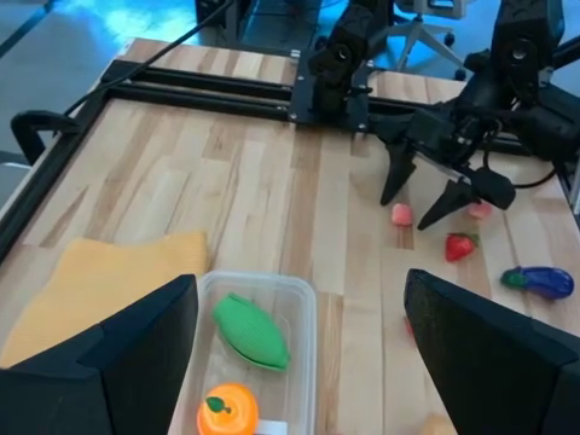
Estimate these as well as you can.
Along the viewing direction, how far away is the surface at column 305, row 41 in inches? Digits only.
90.3
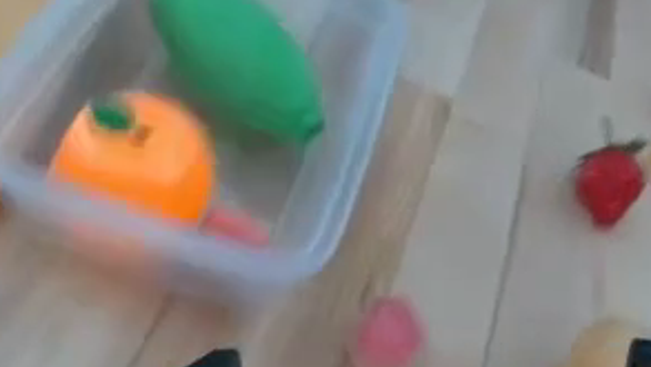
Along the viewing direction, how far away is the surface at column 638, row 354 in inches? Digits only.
3.9
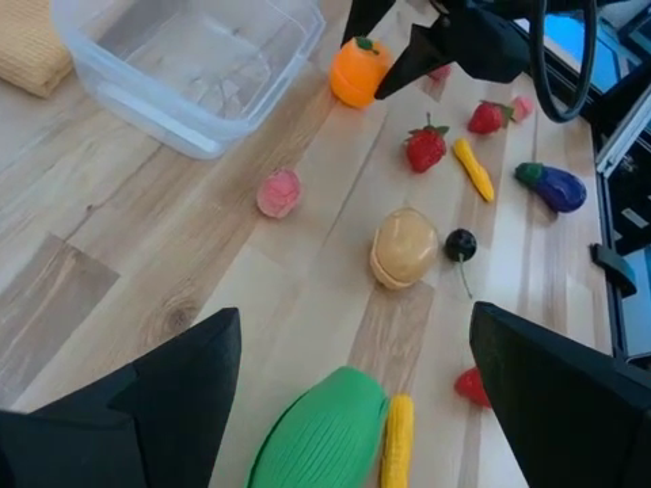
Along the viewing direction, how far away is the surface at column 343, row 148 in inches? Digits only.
14.0
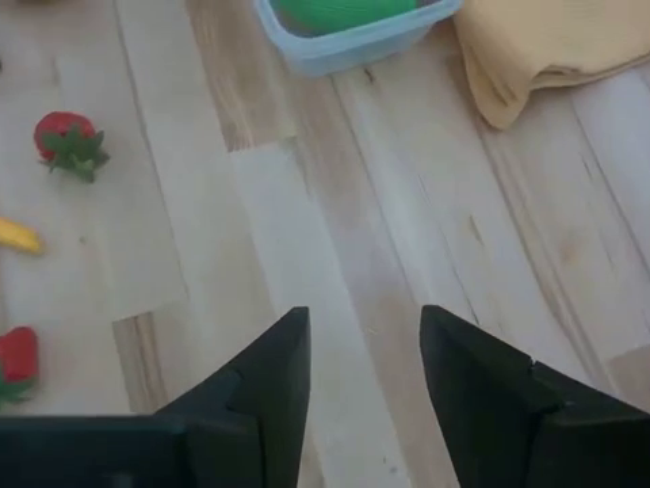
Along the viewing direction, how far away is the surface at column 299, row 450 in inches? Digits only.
3.4
